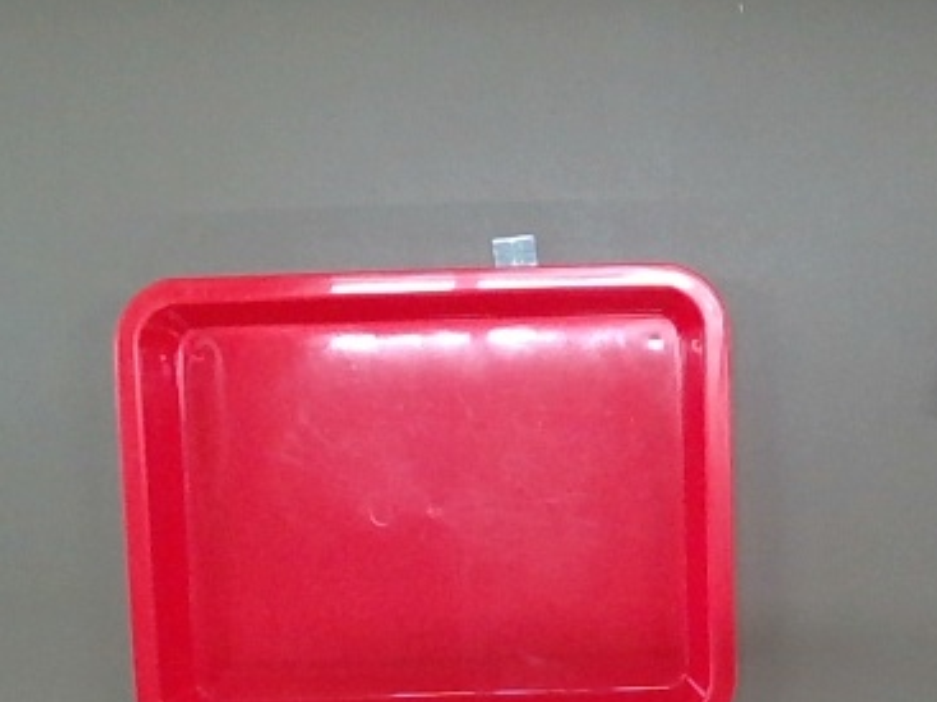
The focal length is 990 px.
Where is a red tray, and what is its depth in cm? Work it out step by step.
Pixel: (427, 509)
Opposite edges: (125, 520), (730, 501)
Size in the image = √((730 − 125)² + (520 − 501)²) = 605 px
Real size ≈ 33.3 cm
Distance = focal length × real size ÷ size in the image = 990 × 33.3 ÷ 605 = 54.5 cm
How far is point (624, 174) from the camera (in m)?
0.558
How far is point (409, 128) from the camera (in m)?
0.556
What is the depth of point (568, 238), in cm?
56.1
